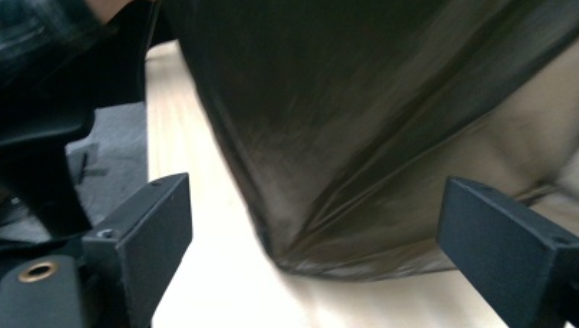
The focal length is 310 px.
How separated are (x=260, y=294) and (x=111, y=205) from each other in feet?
3.83

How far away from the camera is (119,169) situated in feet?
4.25

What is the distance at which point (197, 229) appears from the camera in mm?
246

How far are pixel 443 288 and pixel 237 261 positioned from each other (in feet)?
0.46

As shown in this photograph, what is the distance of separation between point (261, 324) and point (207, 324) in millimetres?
35

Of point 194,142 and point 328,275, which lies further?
point 194,142

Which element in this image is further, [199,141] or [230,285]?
[199,141]

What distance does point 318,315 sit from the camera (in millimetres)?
195

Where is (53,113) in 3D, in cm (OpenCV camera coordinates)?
(-30.2, -6.4, 38.9)

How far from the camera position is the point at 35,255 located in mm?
343

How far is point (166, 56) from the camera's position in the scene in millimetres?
459

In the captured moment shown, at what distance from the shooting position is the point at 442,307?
191 millimetres

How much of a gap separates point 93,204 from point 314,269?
1.24m

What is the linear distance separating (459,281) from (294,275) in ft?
0.35

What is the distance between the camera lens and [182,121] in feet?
1.14

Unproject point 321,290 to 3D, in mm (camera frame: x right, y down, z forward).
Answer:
(21, 83, 205)

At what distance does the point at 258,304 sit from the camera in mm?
202

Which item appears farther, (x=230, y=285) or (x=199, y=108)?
(x=199, y=108)

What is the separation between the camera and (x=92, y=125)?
403 mm

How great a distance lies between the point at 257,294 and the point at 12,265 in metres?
0.29

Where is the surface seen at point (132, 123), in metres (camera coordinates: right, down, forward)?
(-0.768, -0.196, 1.504)
